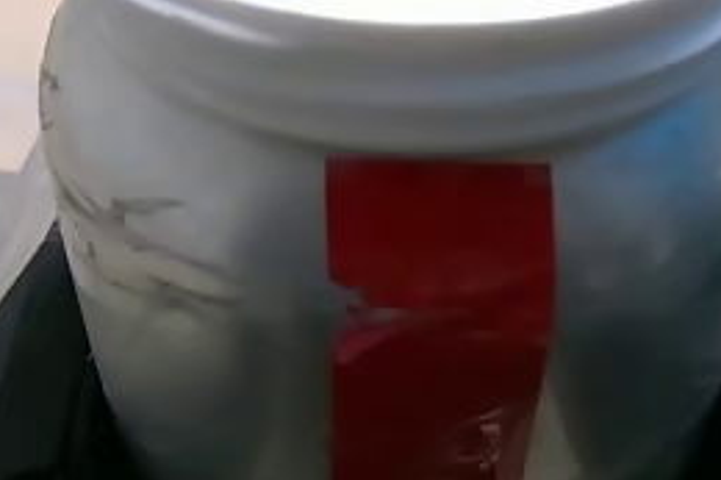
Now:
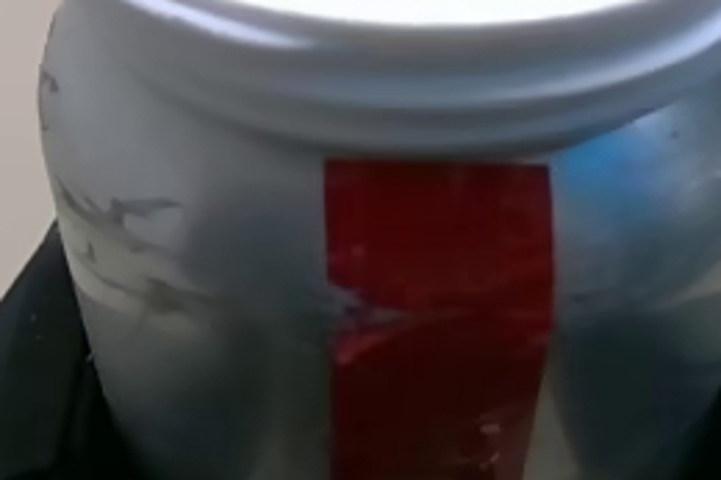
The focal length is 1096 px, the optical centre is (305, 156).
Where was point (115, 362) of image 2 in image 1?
on the gripper
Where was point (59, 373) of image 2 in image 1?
on the gripper
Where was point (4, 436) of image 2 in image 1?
on the gripper
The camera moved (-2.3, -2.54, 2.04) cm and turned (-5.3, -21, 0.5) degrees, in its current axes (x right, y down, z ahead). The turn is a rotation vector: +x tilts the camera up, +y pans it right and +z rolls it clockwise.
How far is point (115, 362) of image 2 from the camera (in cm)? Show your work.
Same point in image 1: it moves with the camera, so can't triangulate
Depth ≈ 8.0 cm
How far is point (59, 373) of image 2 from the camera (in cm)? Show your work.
Same point in image 1: it moves with the camera, so can't triangulate
Depth ≈ 8.6 cm
